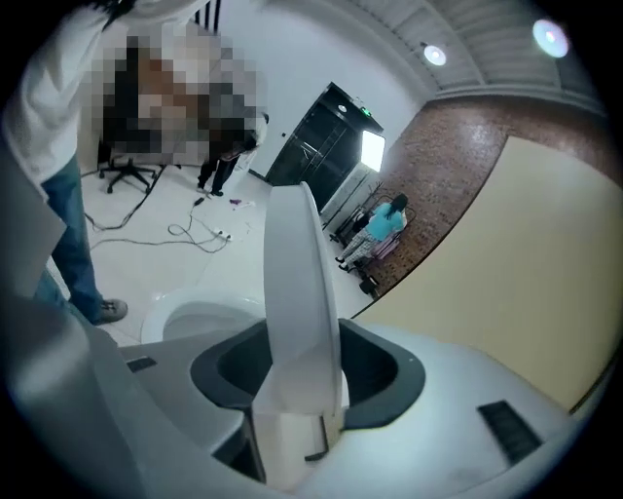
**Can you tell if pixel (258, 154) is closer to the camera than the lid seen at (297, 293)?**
nope

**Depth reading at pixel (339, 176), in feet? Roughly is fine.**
13 feet

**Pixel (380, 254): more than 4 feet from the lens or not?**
yep

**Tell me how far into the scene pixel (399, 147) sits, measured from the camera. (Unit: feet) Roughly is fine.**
10 feet

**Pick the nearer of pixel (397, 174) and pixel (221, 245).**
pixel (221, 245)

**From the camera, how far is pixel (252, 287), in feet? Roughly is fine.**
4 feet

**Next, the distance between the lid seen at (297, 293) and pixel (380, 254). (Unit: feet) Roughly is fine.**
8 feet

